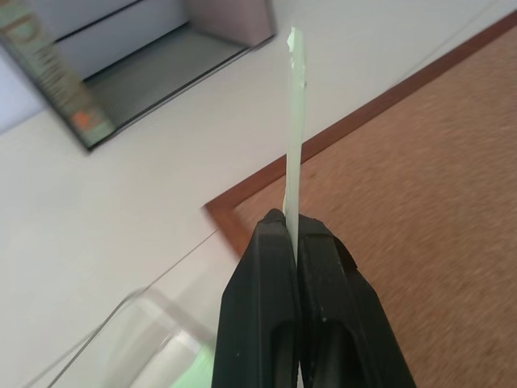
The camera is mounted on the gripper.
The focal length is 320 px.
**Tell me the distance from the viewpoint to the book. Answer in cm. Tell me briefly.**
It's about 27.8 cm away.

